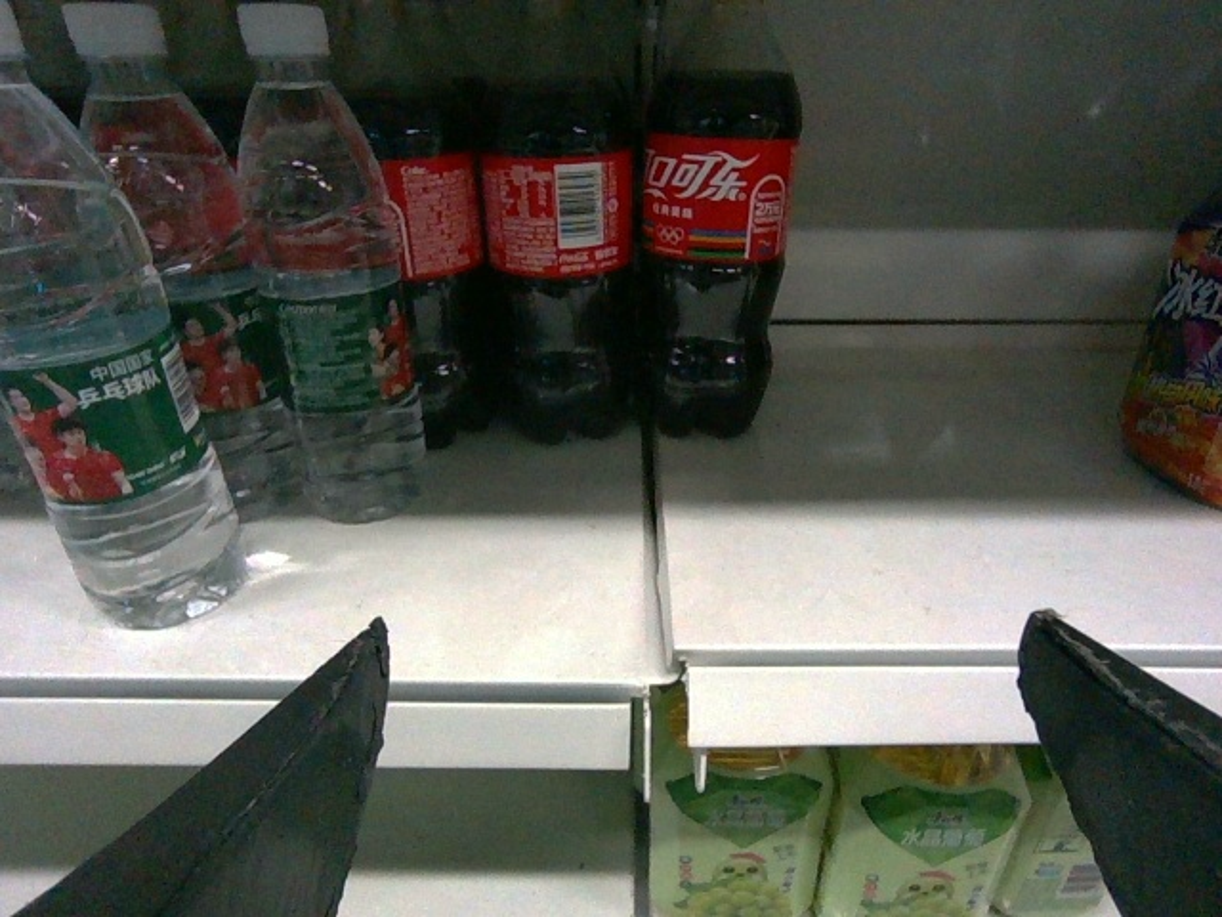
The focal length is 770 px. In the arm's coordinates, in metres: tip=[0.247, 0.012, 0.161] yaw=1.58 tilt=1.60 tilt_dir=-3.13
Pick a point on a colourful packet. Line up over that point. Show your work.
Colourful packet: pixel (1184, 362)
Going straight down, the gripper lands: below the image
Gap right in the image ≈ 0.262 m
Gap up in the image ≈ 0.282 m
Image right, in the arm's axes = (cos(yaw), sin(yaw)) = (cos(1.58), sin(1.58)) = (-0.009, 1.000)
Image up, in the arm's axes = (-sin(yaw), cos(yaw)) = (-1.000, -0.009)
Move = gap right * image right + gap up * image up = 0.262 * (-0.009, 1.000) + 0.282 * (-1.000, -0.009) = (-0.284, 0.259) m
Goal = tip + move = (0.247, 0.012) + (-0.284, 0.259) = (-0.037, 0.271) m
Length of the move = sqrt((-0.284)^2 + 0.259^2) = 0.384 m
Already lined up (within 0.02 m)? 0.384 >= 0.02, so no
